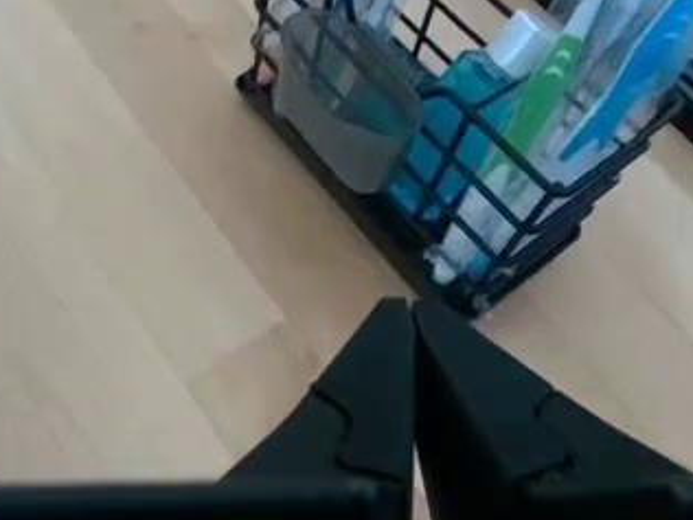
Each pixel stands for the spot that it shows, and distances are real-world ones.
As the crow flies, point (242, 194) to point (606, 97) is 15.7 cm.
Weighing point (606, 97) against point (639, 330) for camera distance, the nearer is point (606, 97).
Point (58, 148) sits 30.1 cm from the camera.
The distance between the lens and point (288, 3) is 27.7 cm.
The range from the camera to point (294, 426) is 6.8 cm.
